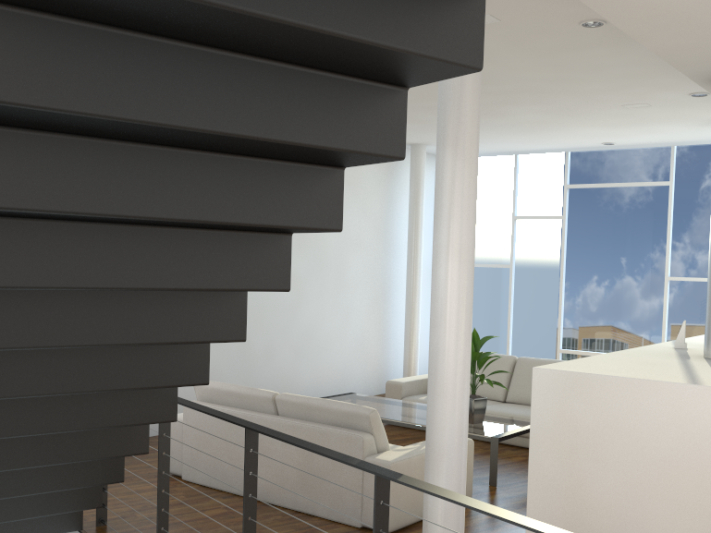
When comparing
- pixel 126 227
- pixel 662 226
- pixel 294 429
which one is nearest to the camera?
pixel 126 227

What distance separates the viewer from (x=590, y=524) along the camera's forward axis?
3193 mm

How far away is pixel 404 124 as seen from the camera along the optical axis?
6.33 ft

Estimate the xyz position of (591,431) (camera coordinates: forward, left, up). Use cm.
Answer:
(320, -94, -66)

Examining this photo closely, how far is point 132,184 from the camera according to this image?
1799 millimetres

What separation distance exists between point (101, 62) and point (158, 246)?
0.67 metres

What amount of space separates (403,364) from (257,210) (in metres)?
6.01

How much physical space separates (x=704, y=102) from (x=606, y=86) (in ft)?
2.81

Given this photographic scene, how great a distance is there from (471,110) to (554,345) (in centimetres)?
560

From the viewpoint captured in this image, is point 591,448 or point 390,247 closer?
point 591,448

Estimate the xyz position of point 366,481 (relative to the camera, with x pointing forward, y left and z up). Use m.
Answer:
(3.79, -0.05, -1.01)

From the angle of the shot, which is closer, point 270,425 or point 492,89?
point 270,425

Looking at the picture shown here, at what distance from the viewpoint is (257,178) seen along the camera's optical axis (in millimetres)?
1981

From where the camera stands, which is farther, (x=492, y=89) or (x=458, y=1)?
(x=492, y=89)

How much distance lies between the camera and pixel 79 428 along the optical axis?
2.72 metres

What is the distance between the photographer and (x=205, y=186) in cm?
190

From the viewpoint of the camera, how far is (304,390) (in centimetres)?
699

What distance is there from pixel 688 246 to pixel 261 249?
5947mm

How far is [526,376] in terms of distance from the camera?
622 centimetres

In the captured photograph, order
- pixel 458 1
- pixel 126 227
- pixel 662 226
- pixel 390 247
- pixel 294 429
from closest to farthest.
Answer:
pixel 458 1 → pixel 126 227 → pixel 294 429 → pixel 662 226 → pixel 390 247

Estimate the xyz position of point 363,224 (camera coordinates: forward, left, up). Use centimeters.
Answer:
(759, -8, 38)

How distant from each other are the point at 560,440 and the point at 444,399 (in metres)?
0.75

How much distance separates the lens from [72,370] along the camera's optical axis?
2.46 metres
